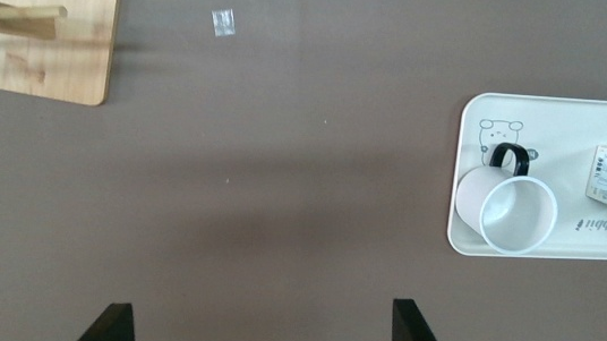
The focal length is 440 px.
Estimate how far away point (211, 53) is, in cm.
53.5
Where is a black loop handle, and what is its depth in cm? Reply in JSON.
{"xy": [522, 156], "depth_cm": 51.9}
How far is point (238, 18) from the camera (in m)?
0.530
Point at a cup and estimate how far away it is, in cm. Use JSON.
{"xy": [510, 207], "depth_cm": 59.5}
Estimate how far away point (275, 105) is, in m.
0.550
